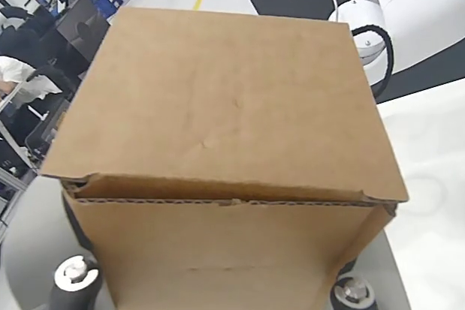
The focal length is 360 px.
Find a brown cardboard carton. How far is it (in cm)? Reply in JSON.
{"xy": [222, 157], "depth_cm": 8.3}
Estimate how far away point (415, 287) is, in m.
0.456
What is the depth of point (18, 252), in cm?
9.2
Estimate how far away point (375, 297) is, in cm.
9.5
